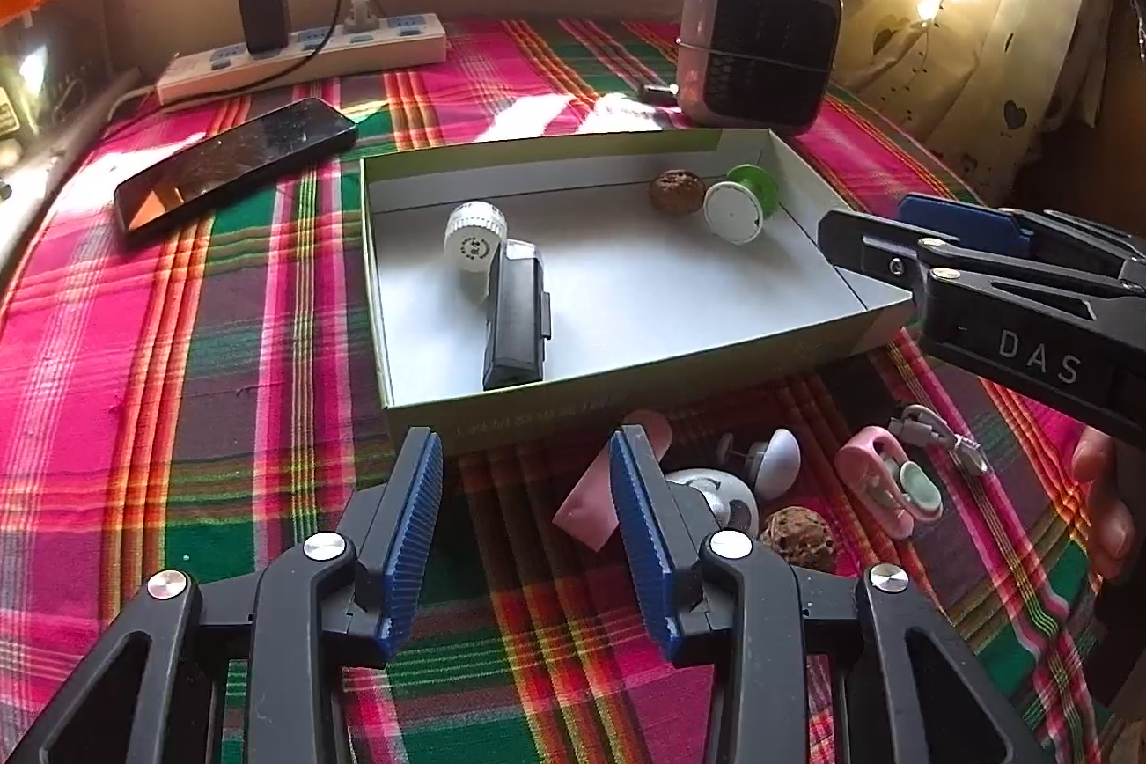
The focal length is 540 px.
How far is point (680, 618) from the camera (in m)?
0.066
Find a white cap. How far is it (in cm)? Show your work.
Pixel: (477, 231)
Endpoints: (455, 265), (491, 204)
Span in pixels = √((491 - 455)² + (265 - 204)²) = 71 px
True span ≈ 3.1 cm
Distance from the camera = focal length × true span / span in pixels = 540 × 3.1 / 71 = 23.6 cm
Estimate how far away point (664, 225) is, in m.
0.278
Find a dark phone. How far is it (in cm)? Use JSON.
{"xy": [296, 135], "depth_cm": 31.1}
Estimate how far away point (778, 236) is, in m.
0.279
